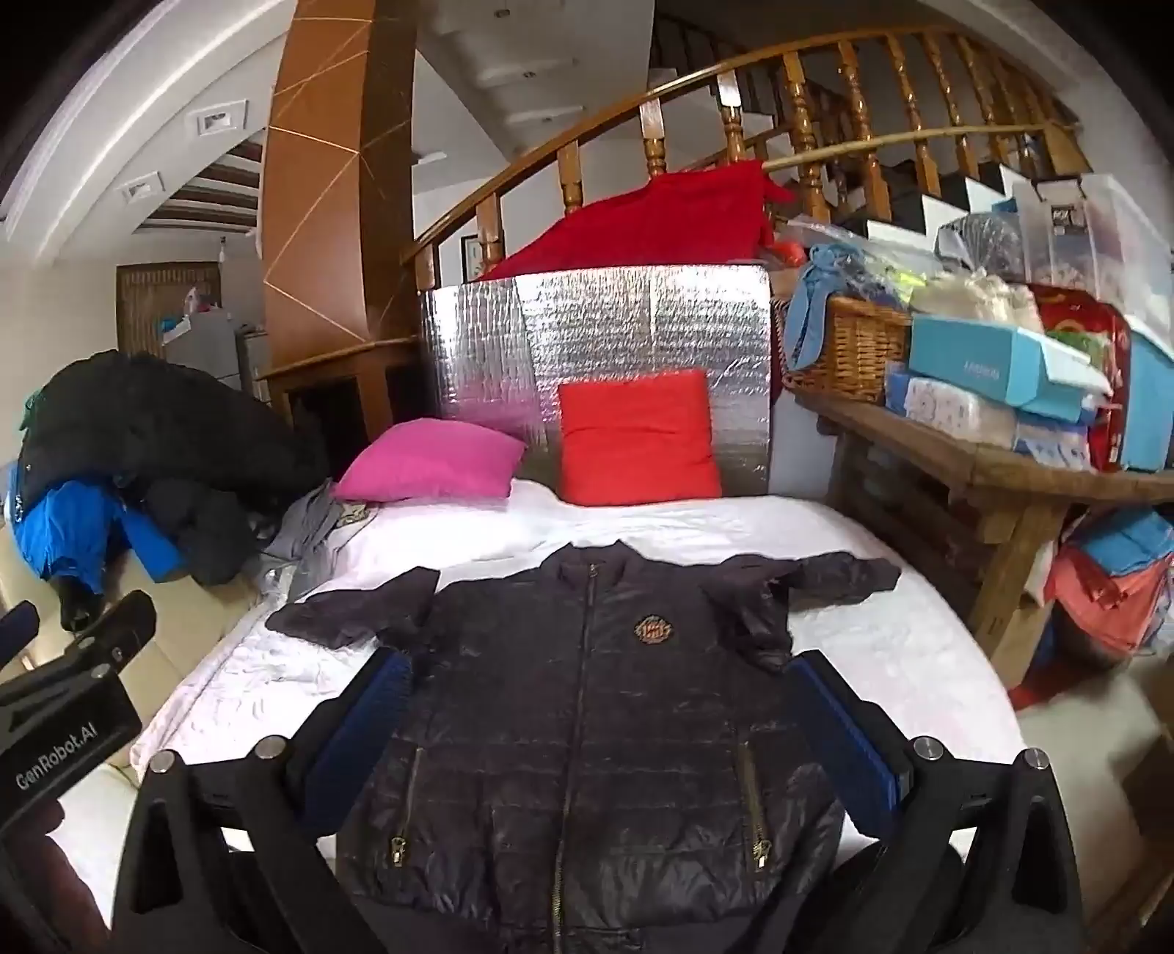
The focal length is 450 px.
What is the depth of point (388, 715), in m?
0.098
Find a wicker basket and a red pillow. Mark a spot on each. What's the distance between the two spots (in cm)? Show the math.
Wicker basket: pixel (866, 336), depth ≈ 71.1 cm
Red pillow: pixel (637, 442), depth ≈ 111.4 cm
Difference across the image ≈ 45.1 cm
Depth difference = 111.4 - 71.1 = 40.3 cm
Total distance = √(difference across the image² + depth difference²) = √(45.1² + 40.3²) = 60.5 cm
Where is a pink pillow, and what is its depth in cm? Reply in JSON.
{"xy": [434, 459], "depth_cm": 87.3}
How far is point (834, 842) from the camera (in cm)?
26.6
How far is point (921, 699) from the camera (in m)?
0.404
